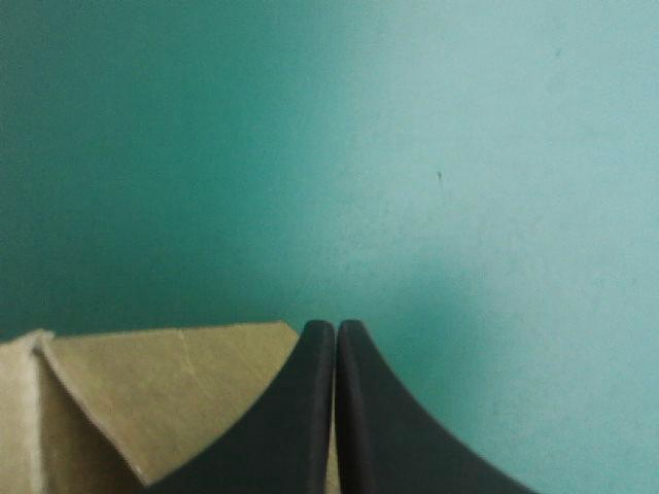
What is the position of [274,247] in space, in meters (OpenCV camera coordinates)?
(-0.030, 0.014, 0.284)

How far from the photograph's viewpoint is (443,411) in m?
0.259

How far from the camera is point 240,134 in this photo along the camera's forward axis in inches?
11.59

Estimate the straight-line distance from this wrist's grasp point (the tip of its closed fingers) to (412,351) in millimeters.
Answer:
152

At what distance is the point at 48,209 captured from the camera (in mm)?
312

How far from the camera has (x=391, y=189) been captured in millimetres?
275

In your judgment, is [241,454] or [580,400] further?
[580,400]

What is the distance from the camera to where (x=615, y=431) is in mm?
244

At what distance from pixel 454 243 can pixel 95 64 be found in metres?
0.241

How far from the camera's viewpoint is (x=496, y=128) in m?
0.268

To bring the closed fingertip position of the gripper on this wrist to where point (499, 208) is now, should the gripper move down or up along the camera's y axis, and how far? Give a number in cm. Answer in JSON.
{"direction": "up", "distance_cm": 4.0}

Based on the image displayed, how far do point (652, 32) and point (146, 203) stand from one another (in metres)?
0.286

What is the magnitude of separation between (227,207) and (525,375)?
7.12 inches

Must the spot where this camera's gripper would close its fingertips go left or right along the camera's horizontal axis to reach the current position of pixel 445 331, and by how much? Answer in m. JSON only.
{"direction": "right", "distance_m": 0.059}

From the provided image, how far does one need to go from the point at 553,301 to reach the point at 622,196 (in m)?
0.062

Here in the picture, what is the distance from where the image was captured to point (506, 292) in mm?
259

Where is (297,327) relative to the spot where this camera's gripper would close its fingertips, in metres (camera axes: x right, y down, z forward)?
(-0.018, 0.025, 0.154)

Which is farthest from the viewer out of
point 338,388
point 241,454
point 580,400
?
point 580,400

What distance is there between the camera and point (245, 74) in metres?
0.298

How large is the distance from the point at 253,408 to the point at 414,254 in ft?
0.645

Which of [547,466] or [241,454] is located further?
[547,466]

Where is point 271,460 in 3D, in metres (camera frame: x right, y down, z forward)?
(-0.007, 0.030, 0.066)

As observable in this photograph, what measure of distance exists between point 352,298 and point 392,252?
33 mm

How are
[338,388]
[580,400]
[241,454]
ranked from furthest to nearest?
[580,400] > [338,388] > [241,454]

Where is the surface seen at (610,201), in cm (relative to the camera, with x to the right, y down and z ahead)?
(13.9, -1.1, 25.4)

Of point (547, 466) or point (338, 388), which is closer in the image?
point (338, 388)

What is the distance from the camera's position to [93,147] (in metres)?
0.311
